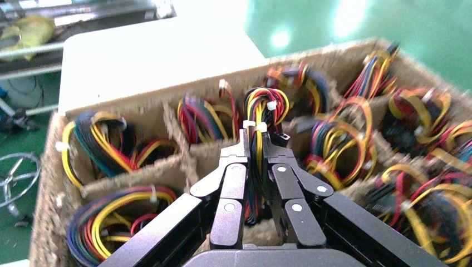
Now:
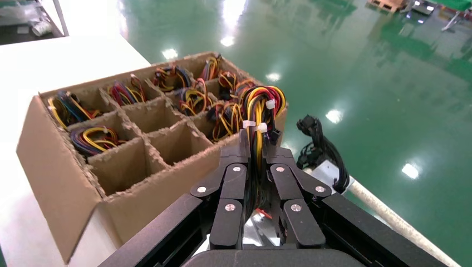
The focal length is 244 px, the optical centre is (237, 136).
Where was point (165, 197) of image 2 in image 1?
out of view
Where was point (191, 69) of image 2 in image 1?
[331, 74]
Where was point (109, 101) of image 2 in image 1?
[174, 133]
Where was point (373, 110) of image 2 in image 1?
out of view
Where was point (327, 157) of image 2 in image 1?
out of view
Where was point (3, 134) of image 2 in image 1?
hidden
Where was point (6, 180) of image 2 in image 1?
hidden
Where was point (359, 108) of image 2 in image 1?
out of view
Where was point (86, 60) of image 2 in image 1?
[188, 46]
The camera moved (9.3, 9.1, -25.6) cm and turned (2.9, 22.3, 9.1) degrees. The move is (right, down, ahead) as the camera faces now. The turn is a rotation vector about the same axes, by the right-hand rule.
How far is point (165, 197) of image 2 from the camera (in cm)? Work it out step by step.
In image 1: out of view, so can't triangulate
Depth by eye ≈ 37.0 cm
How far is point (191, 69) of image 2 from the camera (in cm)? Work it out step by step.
In image 1: (331, 74)
Lens distortion: small
With the camera's turn undone = (331, 74) rotated by (-2.9, -22.3, -9.1) degrees = (223, 85)
Parallax in x = 223 − 191 = 32 px
Pixels from centre = 223 − 237 = -14 px
Depth = (focal length × move right − pixels from centre × move ahead) / parallax = (244 × 9.3 − (-14) × (-25.6)) / 32 = (2269.2 − 358.4) / 32 = 1910.8 / 32 = 59.7 cm
